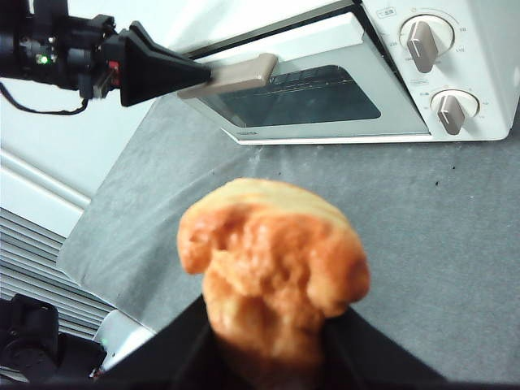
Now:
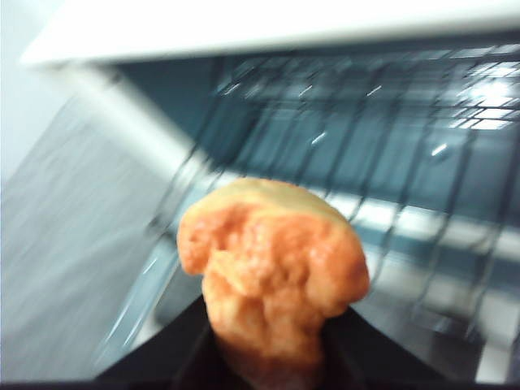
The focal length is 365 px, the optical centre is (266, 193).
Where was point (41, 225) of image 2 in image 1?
[140, 185]
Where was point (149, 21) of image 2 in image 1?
[220, 26]
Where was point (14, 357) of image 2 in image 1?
[129, 259]
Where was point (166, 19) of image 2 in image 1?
[227, 24]
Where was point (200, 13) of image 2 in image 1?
[241, 19]
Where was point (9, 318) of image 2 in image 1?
[123, 240]
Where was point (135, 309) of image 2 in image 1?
hidden
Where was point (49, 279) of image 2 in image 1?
[150, 213]
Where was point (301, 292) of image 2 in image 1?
moved
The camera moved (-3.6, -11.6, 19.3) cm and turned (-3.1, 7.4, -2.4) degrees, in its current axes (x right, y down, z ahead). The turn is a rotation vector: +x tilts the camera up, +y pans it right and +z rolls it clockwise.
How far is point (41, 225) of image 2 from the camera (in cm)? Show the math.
Match in image 1: (140, 185)
Lens distortion: small
Corrected for the turn = (140, 185) rotated by (3.1, -7.4, 2.4) degrees = (85, 158)
Parallax in y = 158 - 225 = -67 px
Pixels from centre = 158 - 193 = -35 px
Depth = (focal length · move down - pixels from centre · move ahead) / parallax = (365 · (-11.6) - (-35) · 19.3) / (-67) = (-4234 - (-675.5)) / (-67) = -3558.5 / (-67) = 53.1 cm
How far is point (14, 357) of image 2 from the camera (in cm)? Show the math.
Match in image 1: (129, 259)
Lens distortion: small
Corrected for the turn = (129, 259) rotated by (3.1, -7.4, 2.4) degrees = (71, 235)
Parallax in y = 235 - 357 = -122 px
Pixels from centre = 235 - 193 = 42 px
Depth = (focal length · move down - pixels from centre · move ahead) / parallax = (365 · (-11.6) - 42 · 19.3) / (-122) = (-4234 - 810.6) / (-122) = -5044.6 / (-122) = 41.3 cm
